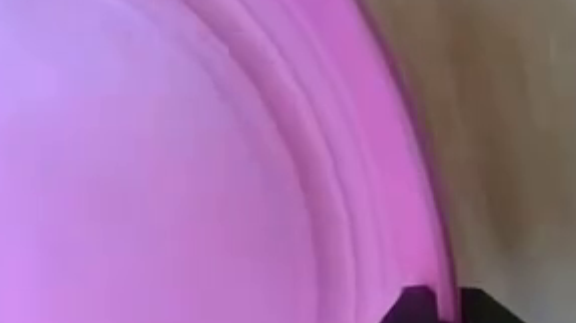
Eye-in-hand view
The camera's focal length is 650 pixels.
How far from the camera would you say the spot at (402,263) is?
about 10.8cm

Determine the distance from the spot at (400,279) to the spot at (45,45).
about 9.2cm

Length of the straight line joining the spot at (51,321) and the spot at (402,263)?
about 9.7cm

